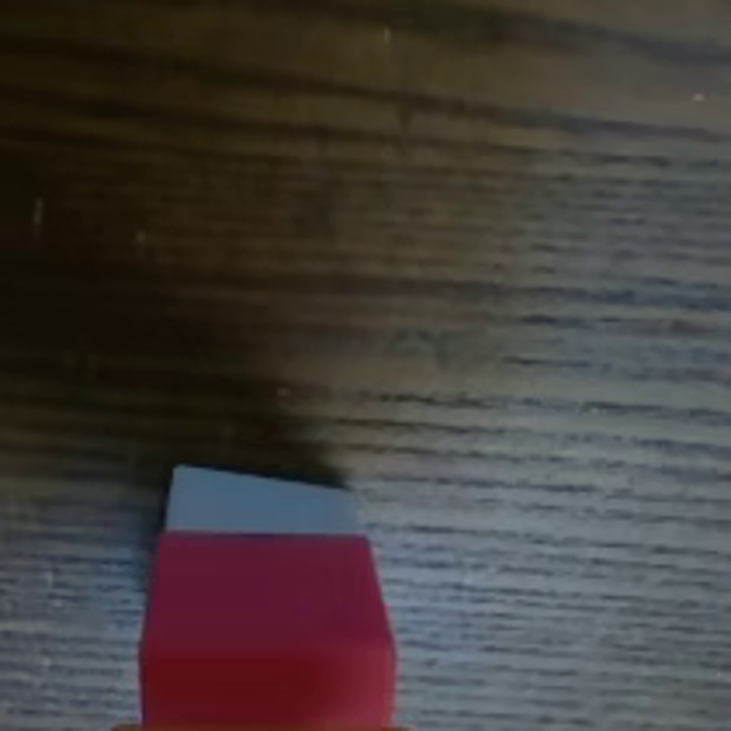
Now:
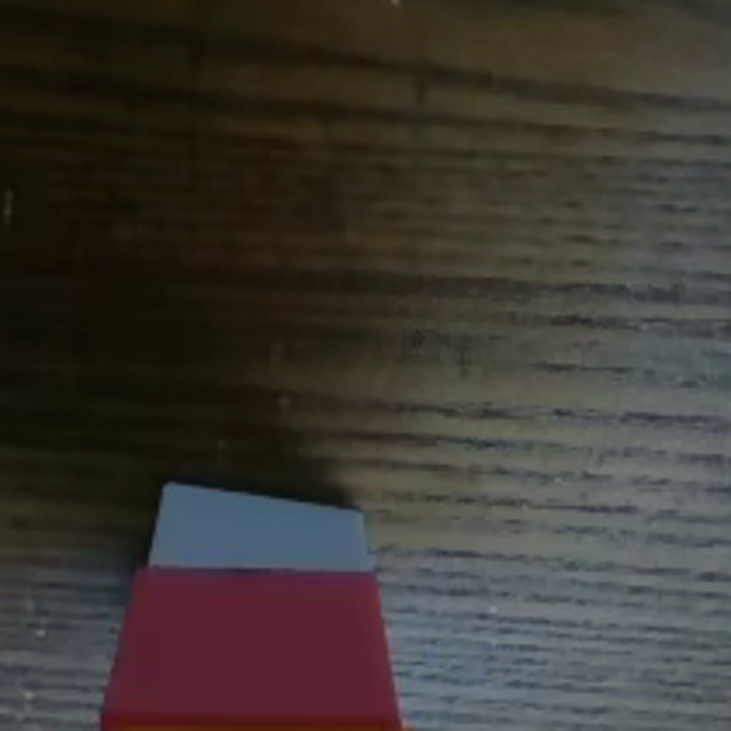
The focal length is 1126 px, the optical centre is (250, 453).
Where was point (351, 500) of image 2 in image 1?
[342, 481]
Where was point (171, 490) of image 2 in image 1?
[181, 472]
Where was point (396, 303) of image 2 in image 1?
[383, 303]
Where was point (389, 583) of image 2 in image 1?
[378, 558]
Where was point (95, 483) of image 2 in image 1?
[111, 465]
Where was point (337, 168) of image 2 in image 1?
[331, 183]
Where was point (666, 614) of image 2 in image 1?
[622, 584]
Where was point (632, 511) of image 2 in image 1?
[591, 490]
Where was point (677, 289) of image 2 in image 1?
[628, 292]
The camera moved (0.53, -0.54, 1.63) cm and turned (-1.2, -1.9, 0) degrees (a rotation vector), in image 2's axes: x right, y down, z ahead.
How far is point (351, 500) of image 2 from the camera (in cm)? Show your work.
Same point in image 1: (342, 481)
Lens distortion: small
With the camera's turn undone = (342, 481) rotated by (1.2, 1.9, 0) degrees = (380, 457)
Disparity in y = 457 − 500 = -43 px
Pixels from centre = 457 − 453 = 4 px
Depth = (focal length × move down − pixels from centre × move ahead) ÷ disparity = (1126 × (-0.54) − 4 × 1.63) ÷ (-43) = (-608.04 − 6.52) ÷ (-43) = -614.56 ÷ (-43) = 14.3 cm
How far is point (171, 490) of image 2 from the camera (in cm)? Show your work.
Same point in image 1: (181, 472)
Lens distortion: small
With the camera's turn undone = (181, 472) rotated by (1.2, 1.9, 0) degrees = (218, 448)
Disparity in x = 218 − 171 = 47 px
Pixels from centre = 218 − 250 = -32 px
Depth = (focal length × move right − pixels from centre × move ahead) ÷ disparity = (1126 × 0.53 − (-32) × 1.63) ÷ 47 = (596.78 − (-52.16)) ÷ 47 = 648.94 ÷ 47 = 13.8 cm
